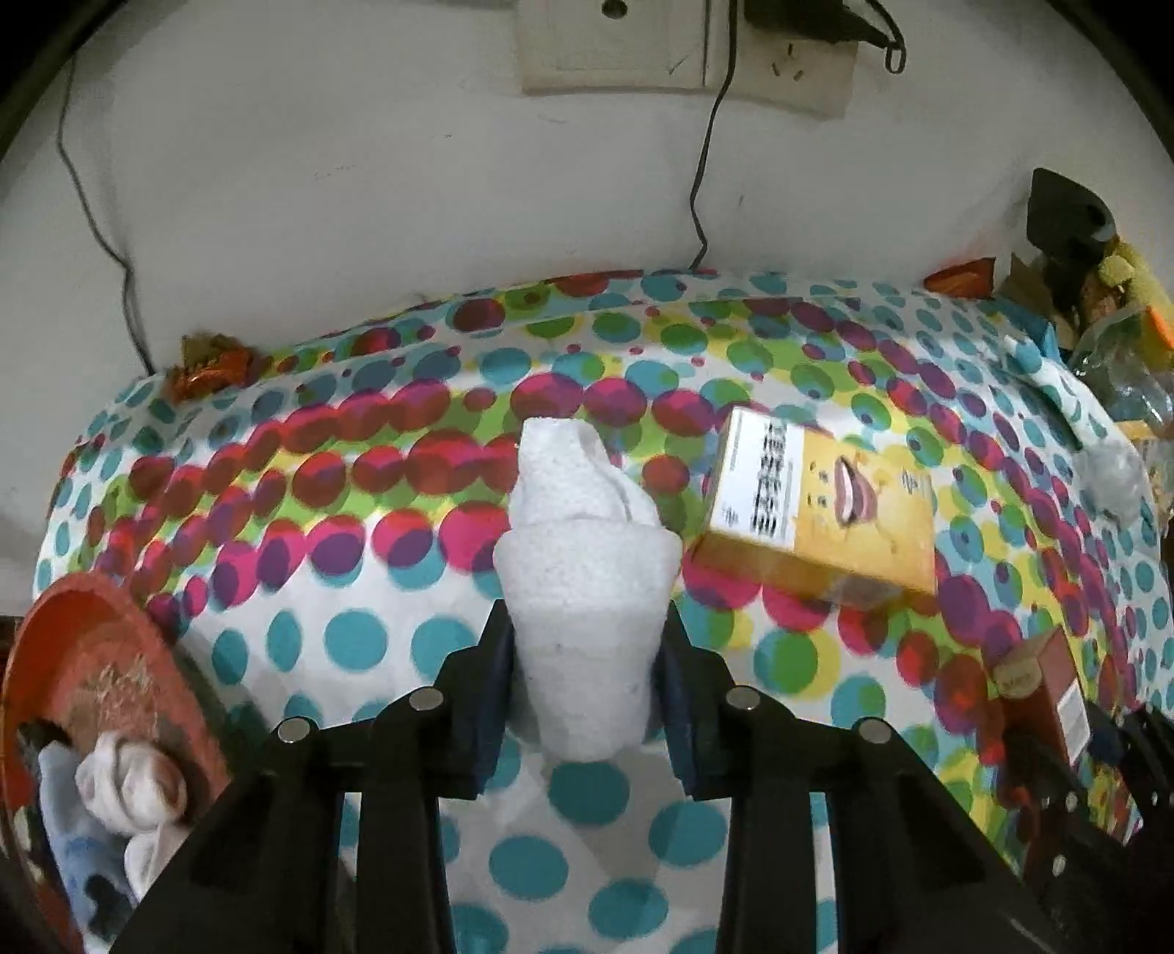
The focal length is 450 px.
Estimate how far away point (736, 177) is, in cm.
19.2
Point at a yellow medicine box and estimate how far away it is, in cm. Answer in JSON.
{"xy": [822, 507], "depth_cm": 13.2}
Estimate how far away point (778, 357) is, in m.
0.21
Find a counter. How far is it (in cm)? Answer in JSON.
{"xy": [353, 639], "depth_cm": 14.3}
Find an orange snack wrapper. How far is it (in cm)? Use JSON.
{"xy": [210, 364], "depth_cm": 20.5}
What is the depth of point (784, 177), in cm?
19.1
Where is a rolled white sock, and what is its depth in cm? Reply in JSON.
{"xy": [584, 588], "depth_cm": 9.7}
